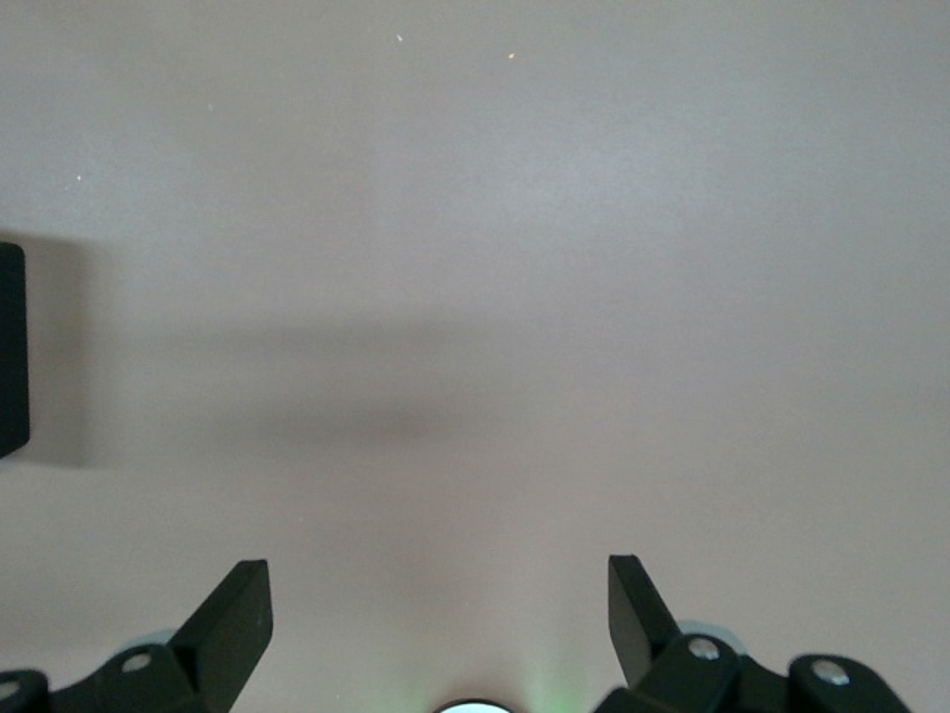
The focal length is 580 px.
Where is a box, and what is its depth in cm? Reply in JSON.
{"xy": [14, 349], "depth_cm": 59.8}
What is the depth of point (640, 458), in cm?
63.0
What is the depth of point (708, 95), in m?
0.56
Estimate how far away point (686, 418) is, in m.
0.62
